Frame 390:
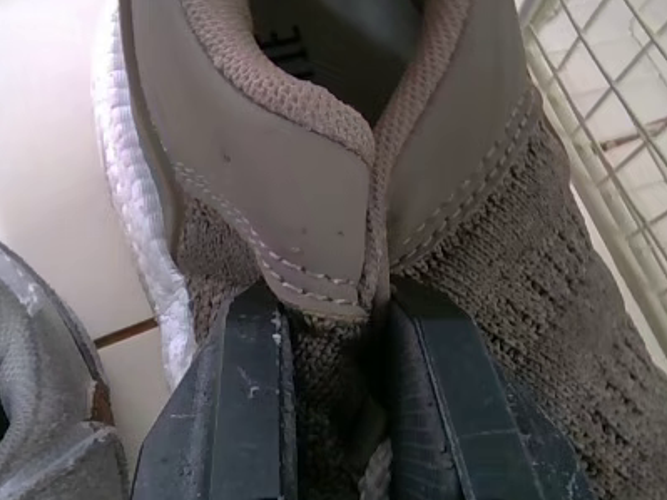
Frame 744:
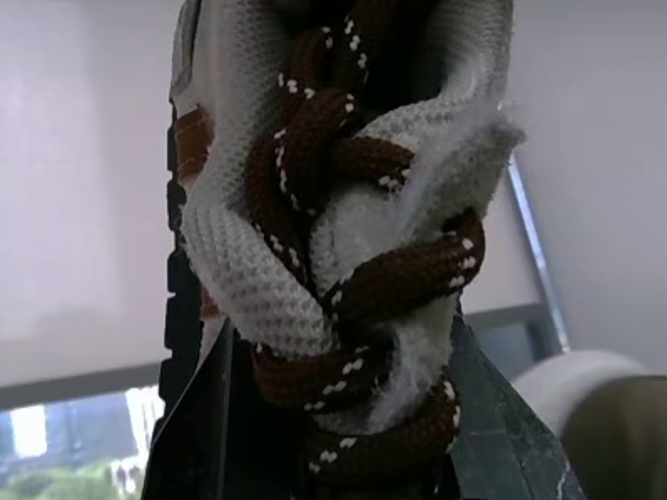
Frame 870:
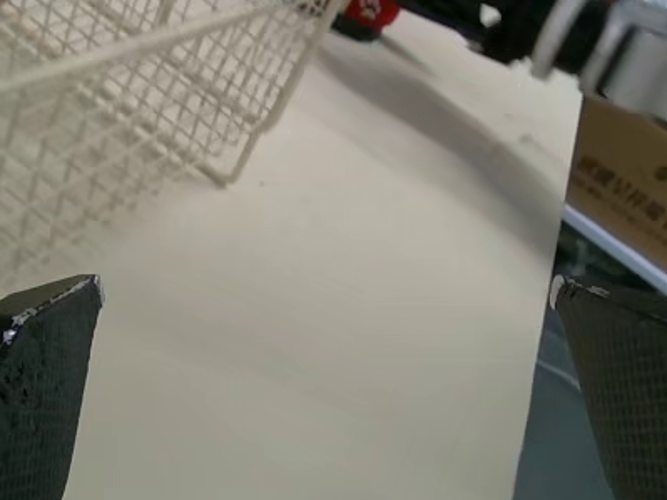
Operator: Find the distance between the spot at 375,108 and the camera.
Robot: 15.7 inches.
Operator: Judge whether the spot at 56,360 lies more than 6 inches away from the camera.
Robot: No.
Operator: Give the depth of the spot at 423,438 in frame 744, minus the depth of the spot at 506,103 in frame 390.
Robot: -1.4 inches.
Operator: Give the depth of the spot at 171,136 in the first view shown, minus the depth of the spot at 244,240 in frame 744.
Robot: 0.8 inches.
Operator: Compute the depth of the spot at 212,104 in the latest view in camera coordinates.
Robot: 11.7 inches.
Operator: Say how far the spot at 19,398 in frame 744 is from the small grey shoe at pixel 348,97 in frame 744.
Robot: 34.5 inches.
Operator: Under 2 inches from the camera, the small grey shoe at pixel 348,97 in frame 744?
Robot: No.
